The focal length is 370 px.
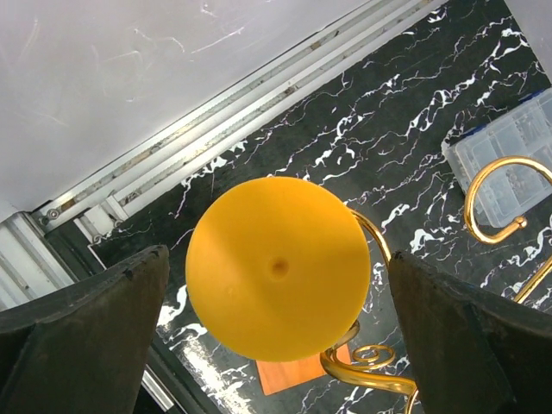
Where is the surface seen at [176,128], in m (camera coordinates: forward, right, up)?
(0.495, -0.131, 0.104)

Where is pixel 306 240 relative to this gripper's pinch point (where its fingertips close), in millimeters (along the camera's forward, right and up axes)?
(5, 12, 5)

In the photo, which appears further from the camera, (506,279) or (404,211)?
(506,279)

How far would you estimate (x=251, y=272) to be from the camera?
15.4cm

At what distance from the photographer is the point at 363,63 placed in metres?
0.521

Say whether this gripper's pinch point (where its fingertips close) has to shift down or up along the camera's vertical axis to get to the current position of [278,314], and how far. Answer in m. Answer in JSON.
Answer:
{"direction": "down", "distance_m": 0.025}

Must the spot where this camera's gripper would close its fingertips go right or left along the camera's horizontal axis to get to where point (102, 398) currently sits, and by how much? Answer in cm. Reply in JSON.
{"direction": "left", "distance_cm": 4.6}

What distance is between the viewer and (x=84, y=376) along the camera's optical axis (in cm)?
8.8

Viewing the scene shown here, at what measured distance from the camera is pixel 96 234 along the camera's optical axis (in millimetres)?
446

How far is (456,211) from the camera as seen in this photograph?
546 millimetres

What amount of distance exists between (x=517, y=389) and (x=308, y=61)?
51.2 centimetres

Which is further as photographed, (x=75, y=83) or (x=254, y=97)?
(x=254, y=97)

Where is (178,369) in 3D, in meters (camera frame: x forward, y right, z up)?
(0.456, -0.120, -0.199)

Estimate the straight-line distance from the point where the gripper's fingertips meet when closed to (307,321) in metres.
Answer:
0.030

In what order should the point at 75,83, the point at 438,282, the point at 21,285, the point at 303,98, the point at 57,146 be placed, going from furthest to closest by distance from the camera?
the point at 303,98, the point at 21,285, the point at 57,146, the point at 75,83, the point at 438,282

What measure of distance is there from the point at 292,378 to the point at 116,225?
0.286 meters

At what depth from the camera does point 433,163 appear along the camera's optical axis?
0.540 m

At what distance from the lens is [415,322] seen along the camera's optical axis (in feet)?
0.392

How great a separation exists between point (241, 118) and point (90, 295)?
0.428 meters

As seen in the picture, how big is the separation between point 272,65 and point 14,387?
50.7 centimetres

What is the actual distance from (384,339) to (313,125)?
0.311 meters

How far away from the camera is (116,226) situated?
44.7 cm

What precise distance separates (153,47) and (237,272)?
0.660 ft

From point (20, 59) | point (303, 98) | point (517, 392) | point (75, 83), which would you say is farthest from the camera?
point (303, 98)

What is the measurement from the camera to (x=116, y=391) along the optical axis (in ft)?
0.343

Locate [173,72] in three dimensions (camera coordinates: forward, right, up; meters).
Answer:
(0.343, -0.093, 0.123)

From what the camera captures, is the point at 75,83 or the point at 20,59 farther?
the point at 75,83
